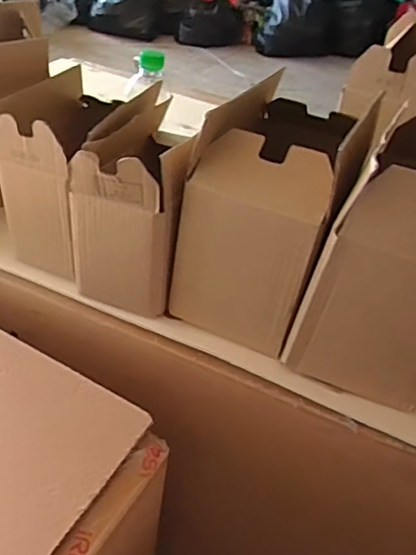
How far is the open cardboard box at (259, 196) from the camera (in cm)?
56.7
